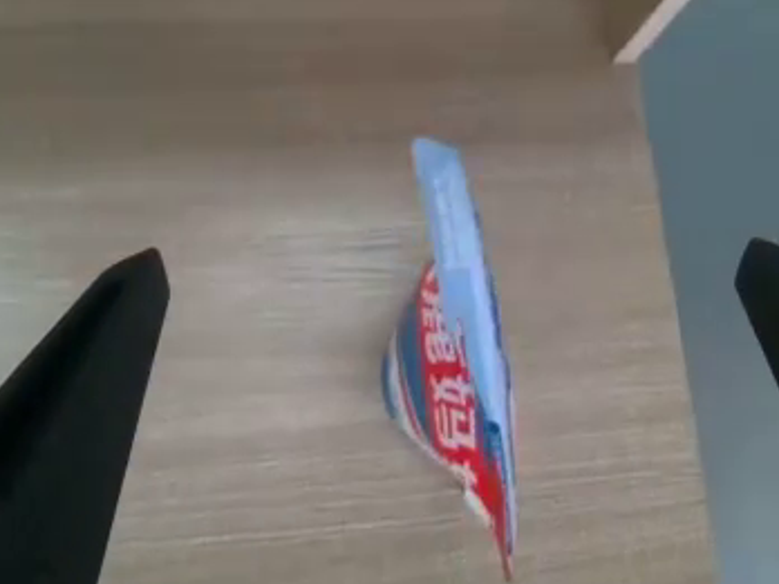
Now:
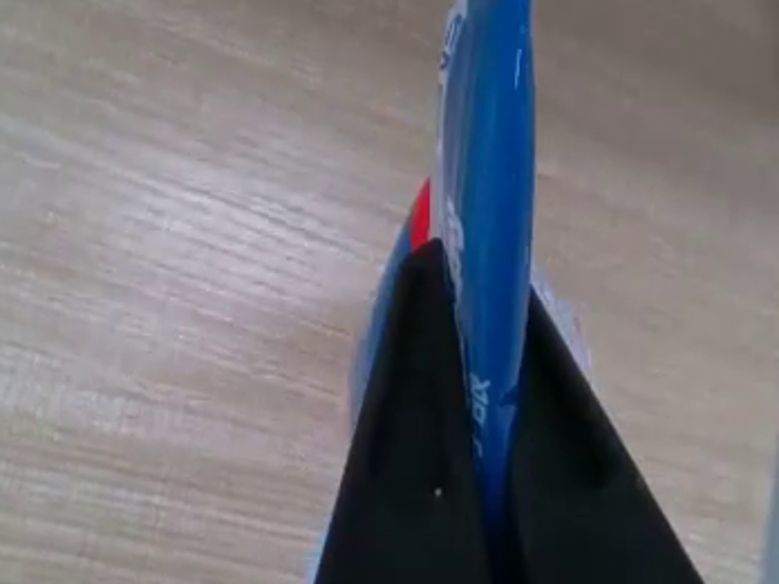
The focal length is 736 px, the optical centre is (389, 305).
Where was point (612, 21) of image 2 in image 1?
[455, 57]
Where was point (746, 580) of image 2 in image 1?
[679, 395]
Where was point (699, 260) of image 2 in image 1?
[573, 193]
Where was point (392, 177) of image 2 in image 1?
[341, 225]
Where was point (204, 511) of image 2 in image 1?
[298, 463]
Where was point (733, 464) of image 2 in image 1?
[644, 322]
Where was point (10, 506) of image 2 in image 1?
[191, 493]
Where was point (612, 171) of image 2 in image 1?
[488, 159]
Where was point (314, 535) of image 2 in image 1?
[369, 457]
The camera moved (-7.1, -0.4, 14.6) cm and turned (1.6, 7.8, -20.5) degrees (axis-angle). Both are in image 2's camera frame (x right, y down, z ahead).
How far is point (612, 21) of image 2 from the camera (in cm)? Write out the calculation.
In image 1: (455, 57)
Lens distortion: small
Without the rotation = (455, 57) rotated by (-1.6, -7.8, 20.5) degrees = (434, 102)
Disparity in x = 434 − 612 = -178 px
Pixels from centre = 434 − 389 = 45 px
Depth = (focal length × move right − pixels from centre × move ahead) / disparity = (736 × (-7.1) − 45 × 14.6) / (-178) = (-5225.6 − 657) / (-178) = -5882.6 / (-178) = 33.0 cm
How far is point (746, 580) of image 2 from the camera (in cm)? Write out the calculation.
In image 1: (679, 395)
Lens distortion: small
Without the rotation = (679, 395) rotated by (-1.6, -7.8, 20.5) degrees = (521, 487)
Disparity in x = 521 − 746 = -225 px
Pixels from centre = 521 − 389 = 132 px
Depth = (focal length × move right − pixels from centre × move ahead) / disparity = (736 × (-7.1) − 132 × 14.6) / (-225) = (-5225.6 − 1927.2) / (-225) = -7152.8 / (-225) = 31.8 cm
